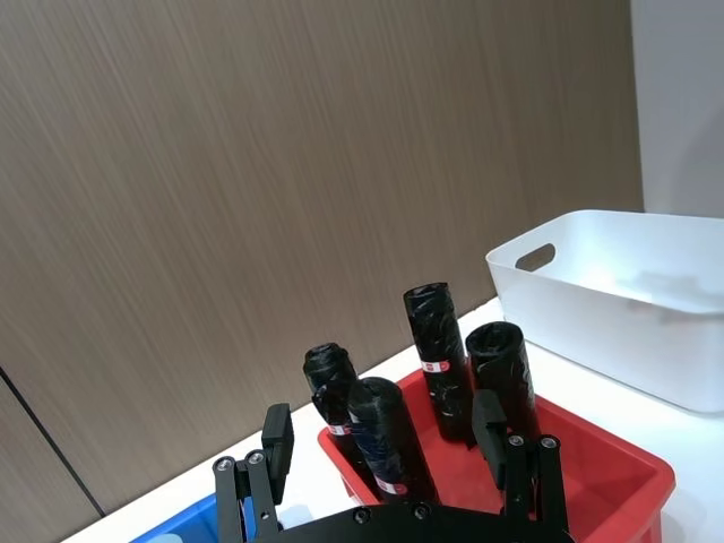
### Which sits closer to the camera, the spot at pixel column 399, row 102 or the white box at column 634, row 304, in this frame?
[A] the white box at column 634, row 304 [B] the spot at pixel column 399, row 102
A

### Identify whichever of the spot at pixel column 326, row 128 and the spot at pixel column 557, row 76 lies farther from the camera.
[A] the spot at pixel column 326, row 128 [B] the spot at pixel column 557, row 76
B

### Compute the depth of the spot at pixel column 362, row 464 in camera coordinates.
[A] 0.399m [B] 0.238m
A

### By how much does the camera's distance to the spot at pixel column 563, row 36 exceed its distance to the spot at pixel column 651, row 265?
[A] 0.112m [B] 0.240m
A

### Please tell me the depth of the spot at pixel column 66, row 80 as seen from the camera.
[A] 0.299m [B] 0.208m [C] 0.430m
C

